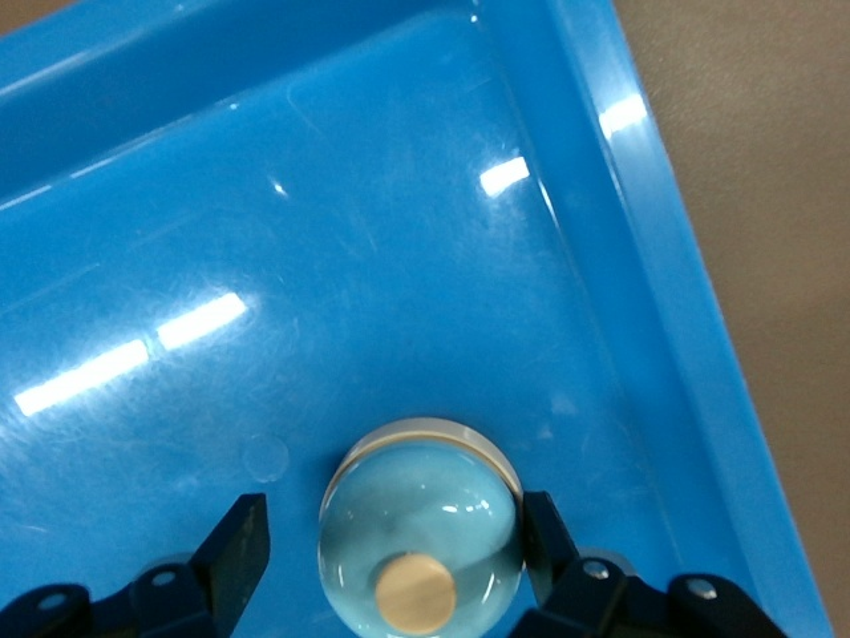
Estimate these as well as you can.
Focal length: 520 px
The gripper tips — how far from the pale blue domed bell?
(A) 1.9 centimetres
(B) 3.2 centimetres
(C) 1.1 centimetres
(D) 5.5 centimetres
(B)
